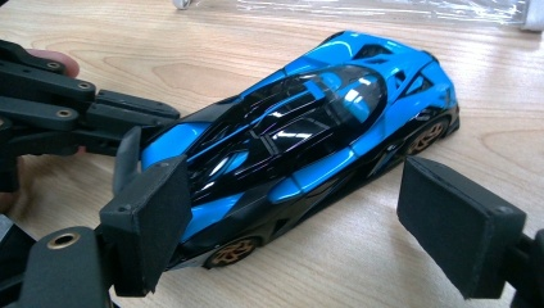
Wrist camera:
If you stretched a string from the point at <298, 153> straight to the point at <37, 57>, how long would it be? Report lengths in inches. 5.7 inches.
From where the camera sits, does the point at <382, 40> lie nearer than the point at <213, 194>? No.
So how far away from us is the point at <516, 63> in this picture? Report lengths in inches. 5.3 inches.
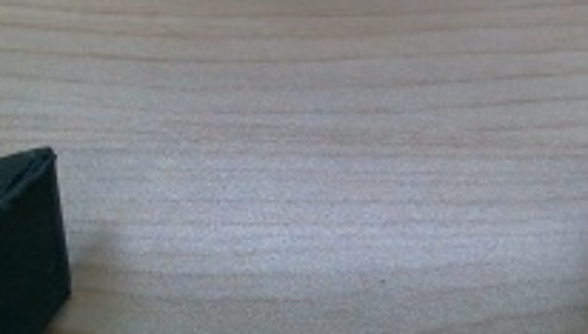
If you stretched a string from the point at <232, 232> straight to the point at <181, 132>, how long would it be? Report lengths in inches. 0.8 inches.
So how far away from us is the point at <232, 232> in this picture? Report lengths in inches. 3.9 inches.
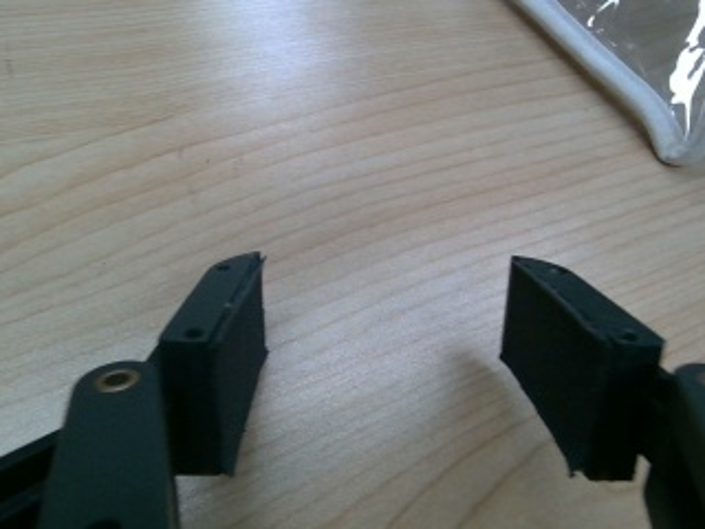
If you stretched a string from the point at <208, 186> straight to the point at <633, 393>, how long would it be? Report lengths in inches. 4.3 inches.
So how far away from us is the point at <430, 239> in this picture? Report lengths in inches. 5.1 inches.
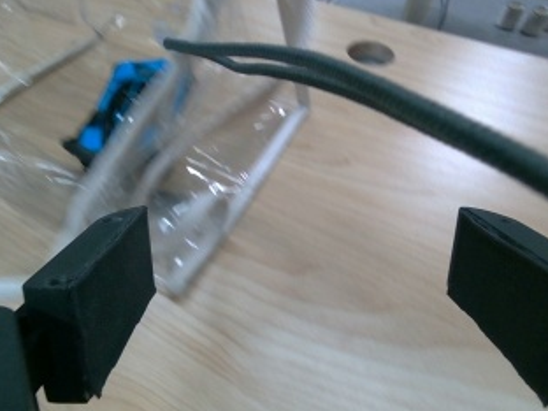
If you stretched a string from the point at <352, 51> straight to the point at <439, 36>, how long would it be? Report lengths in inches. 4.2 inches.
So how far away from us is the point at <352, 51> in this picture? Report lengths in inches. 15.9 inches.
